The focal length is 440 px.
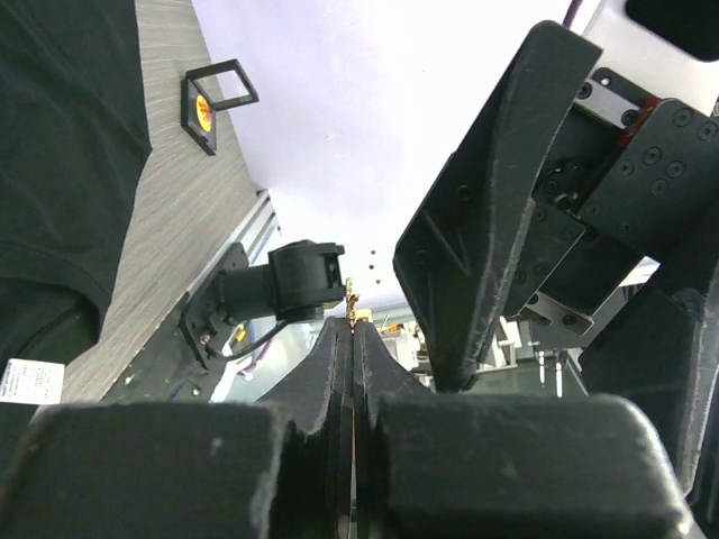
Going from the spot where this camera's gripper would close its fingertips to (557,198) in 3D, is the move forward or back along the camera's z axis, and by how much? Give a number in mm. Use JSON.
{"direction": "forward", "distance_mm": 29}

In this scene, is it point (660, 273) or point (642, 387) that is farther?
point (660, 273)

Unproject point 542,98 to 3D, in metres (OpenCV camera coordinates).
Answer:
(0.058, -0.055, 0.140)

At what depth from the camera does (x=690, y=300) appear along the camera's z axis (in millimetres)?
145

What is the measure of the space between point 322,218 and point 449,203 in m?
0.641

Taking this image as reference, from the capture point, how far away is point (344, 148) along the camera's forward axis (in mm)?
732

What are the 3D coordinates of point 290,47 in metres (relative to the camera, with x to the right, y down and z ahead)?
(-0.105, -0.336, 0.657)

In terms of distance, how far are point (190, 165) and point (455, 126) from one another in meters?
0.421

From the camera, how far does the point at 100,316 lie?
311 millimetres

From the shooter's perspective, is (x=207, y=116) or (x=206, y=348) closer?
(x=206, y=348)

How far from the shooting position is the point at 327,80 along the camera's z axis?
2.228 feet

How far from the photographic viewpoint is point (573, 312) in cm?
19.2

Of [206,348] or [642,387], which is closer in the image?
[642,387]

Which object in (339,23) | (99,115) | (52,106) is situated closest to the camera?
(52,106)

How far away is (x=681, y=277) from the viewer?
15.5cm

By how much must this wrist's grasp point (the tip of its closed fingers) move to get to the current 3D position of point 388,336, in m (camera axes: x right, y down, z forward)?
(0.061, 0.118, 0.783)

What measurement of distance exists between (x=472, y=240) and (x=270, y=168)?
0.653 metres

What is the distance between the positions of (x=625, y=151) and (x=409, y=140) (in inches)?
23.29

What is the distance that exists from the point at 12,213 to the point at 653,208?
0.339 metres

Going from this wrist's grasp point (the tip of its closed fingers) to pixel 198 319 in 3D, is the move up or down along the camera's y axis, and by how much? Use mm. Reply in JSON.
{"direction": "down", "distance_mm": 31}

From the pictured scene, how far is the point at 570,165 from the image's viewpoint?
176mm

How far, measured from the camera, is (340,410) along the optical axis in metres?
0.074

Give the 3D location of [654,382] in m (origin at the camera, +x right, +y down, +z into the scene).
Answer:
(0.095, 0.036, 0.140)

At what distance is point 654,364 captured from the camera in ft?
0.474

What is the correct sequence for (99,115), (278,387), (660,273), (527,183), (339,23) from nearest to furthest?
(278,387) < (527,183) < (660,273) < (99,115) < (339,23)

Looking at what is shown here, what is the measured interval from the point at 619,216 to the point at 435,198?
72mm

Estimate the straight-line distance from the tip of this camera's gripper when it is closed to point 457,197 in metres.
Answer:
0.064
